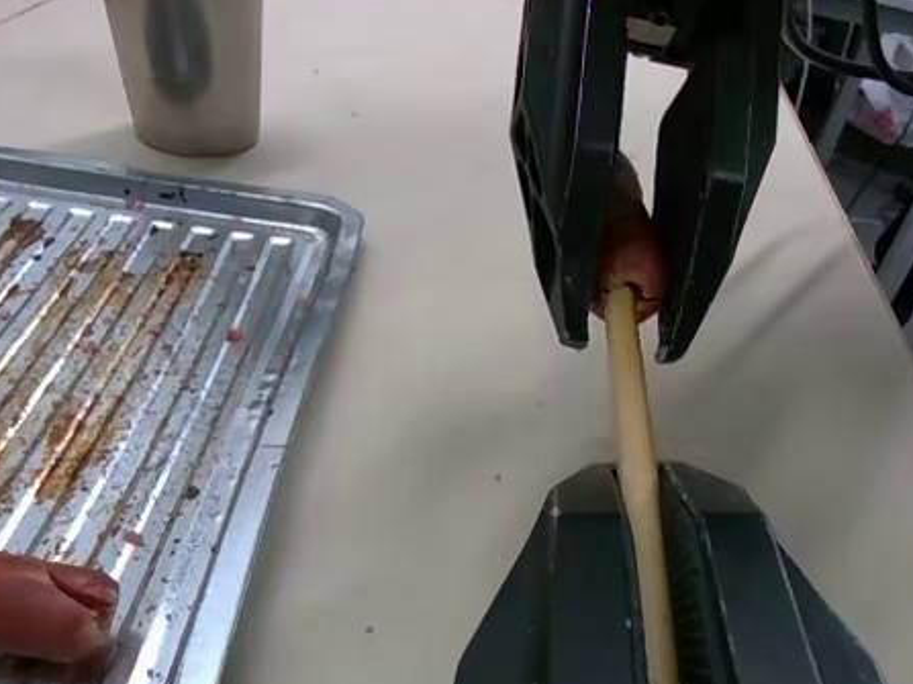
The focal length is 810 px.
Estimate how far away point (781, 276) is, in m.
0.33
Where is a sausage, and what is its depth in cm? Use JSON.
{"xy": [1, 601], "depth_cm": 13.9}
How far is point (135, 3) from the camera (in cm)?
27.8
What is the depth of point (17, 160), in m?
0.27
